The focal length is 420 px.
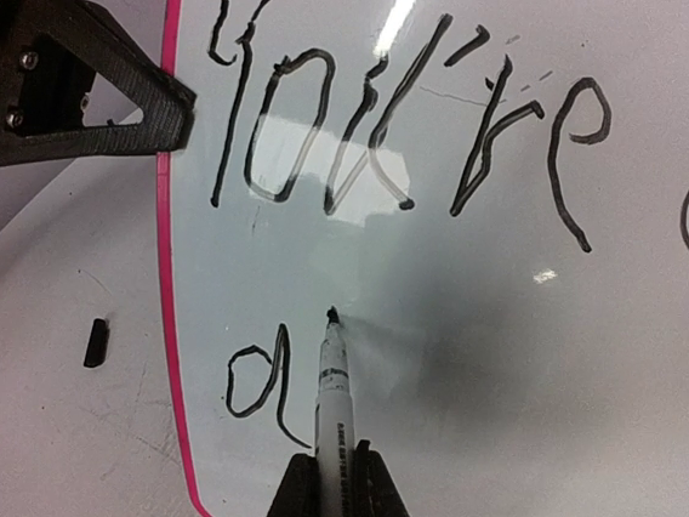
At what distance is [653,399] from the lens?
0.122 meters

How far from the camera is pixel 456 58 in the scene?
0.349 feet

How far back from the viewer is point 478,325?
129mm

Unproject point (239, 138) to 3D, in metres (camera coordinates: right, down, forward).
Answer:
(-0.033, -0.038, 0.127)

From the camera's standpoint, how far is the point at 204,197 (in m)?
0.135

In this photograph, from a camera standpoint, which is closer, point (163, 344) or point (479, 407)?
point (479, 407)

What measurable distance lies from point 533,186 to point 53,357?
37.0 cm

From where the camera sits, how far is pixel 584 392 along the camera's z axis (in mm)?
127

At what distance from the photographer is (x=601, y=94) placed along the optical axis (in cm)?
10.0

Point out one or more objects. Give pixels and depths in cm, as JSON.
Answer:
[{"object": "marker", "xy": [332, 418], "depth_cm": 9.7}, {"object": "whiteboard", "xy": [500, 370], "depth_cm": 13.2}, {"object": "worktop", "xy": [63, 454], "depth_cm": 24.4}]

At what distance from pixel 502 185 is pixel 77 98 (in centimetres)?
15.9

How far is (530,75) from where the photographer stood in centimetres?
10.3

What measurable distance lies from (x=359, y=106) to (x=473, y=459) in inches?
5.27

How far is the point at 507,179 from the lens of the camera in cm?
11.3

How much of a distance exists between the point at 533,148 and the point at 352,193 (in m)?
0.056

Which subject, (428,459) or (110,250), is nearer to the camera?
(428,459)

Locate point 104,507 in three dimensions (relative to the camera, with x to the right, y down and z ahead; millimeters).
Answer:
(-167, 175, 223)

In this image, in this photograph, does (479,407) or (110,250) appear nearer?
(479,407)
